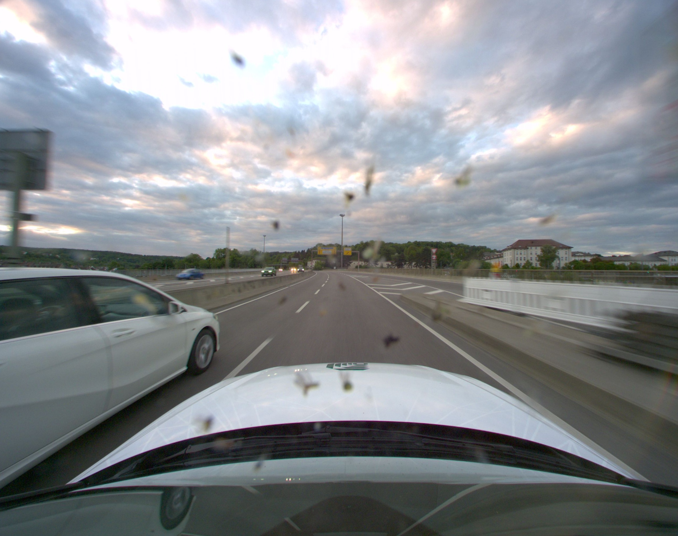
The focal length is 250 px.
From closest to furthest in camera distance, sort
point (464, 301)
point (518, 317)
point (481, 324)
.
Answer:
point (481, 324)
point (518, 317)
point (464, 301)

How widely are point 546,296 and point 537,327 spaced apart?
2304 mm

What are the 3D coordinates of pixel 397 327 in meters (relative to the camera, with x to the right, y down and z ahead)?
(1.36, 1.52, 6.38)

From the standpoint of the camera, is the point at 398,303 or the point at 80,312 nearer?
the point at 80,312

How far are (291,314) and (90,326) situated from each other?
6.42 m

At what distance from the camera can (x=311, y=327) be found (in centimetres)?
661

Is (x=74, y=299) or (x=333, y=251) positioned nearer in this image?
(x=74, y=299)

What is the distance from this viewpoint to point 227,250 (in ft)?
42.3

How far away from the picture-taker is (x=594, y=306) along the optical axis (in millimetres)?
5654

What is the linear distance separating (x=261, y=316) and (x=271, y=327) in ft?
5.85

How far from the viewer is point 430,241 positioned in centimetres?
3128

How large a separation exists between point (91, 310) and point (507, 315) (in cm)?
757

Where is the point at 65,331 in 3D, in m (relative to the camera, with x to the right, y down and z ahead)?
(-2.34, 0.54, 2.13)

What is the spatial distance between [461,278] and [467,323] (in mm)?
20778

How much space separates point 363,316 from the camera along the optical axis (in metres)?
7.91

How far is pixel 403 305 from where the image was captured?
32.7 feet

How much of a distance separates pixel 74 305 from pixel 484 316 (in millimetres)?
6942

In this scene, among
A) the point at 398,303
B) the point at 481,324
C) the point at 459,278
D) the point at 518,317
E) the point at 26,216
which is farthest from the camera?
the point at 459,278

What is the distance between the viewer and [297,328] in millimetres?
6534

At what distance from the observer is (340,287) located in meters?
19.5

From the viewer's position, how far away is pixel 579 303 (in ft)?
19.5

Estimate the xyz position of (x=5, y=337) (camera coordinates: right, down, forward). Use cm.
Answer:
(-227, 47, 170)
